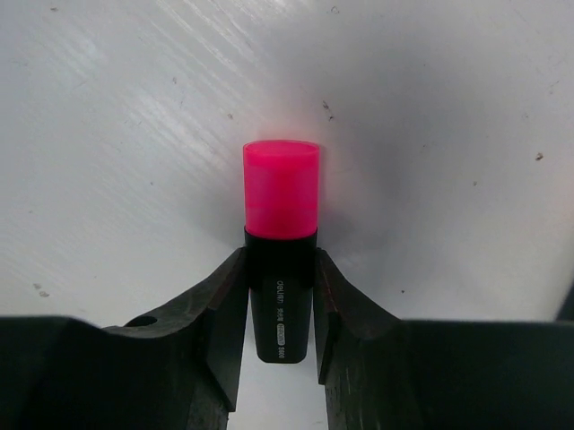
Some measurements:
Q: Work out how far the spot at pixel x=291, y=344 is from the camera's viewpoint. Answer in inches. Round it. Don't use digits.
A: six inches
Q: From the viewpoint of this shot, is the spot at pixel x=200, y=158 under 3.5 inches away? Reply YES or NO.
A: NO
Q: Which is closer to the camera if you compare the spot at pixel x=501, y=55 and the spot at pixel x=466, y=377?
A: the spot at pixel x=466, y=377
Q: How far is the spot at pixel x=457, y=82 from where the picture was taken? Answer in inches. Round it. Don't use digits.
A: four inches
Q: What's the distance from my viewpoint to the spot at pixel x=357, y=186? Answer in inches. Round it. Don't use digits.
A: five inches
Q: Calculate the distance from the spot at pixel x=265, y=236 to the spot at pixel x=501, y=55. Answer in inches. Round it. Don't use digits.
A: four inches
